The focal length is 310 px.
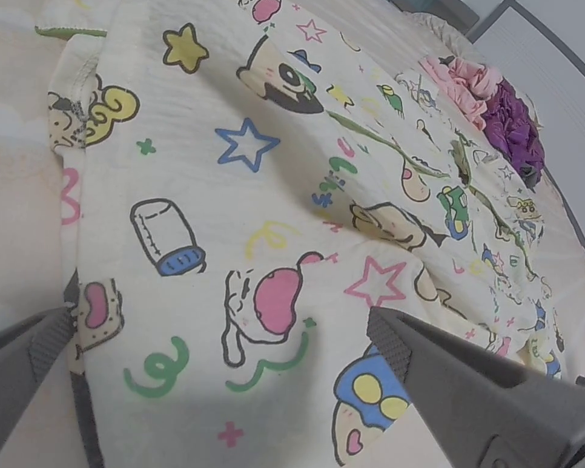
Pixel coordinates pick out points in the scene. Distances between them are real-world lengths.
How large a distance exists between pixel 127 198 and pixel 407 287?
12.5 cm

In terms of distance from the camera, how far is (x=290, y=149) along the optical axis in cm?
13.2

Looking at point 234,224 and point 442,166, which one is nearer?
point 234,224

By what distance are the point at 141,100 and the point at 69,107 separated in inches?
1.25

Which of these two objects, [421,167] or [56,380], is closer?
[56,380]

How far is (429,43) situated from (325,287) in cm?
119.2

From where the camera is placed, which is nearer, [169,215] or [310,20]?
[169,215]

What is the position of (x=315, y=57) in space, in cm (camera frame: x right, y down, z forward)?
(2.7, -15.6, 25.7)

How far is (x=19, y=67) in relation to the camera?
0.312 ft

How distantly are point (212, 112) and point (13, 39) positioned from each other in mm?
115

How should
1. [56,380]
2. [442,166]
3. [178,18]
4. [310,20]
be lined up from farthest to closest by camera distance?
[442,166] > [310,20] > [178,18] > [56,380]

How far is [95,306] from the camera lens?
84 millimetres

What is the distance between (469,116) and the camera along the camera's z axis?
61.7 centimetres

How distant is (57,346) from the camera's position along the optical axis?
0.074 metres

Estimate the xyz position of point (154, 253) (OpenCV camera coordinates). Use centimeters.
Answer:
(-4.6, 0.8, 10.1)

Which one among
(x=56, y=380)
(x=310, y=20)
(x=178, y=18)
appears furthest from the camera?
(x=310, y=20)

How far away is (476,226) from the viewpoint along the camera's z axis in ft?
1.015

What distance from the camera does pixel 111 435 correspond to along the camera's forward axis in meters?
0.073

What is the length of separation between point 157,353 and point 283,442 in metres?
0.053

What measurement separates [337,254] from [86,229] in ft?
0.349

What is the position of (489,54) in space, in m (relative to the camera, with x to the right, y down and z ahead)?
(1.121, -0.885, 1.427)

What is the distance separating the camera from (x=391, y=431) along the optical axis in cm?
13.1

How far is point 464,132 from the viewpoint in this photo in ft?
1.736
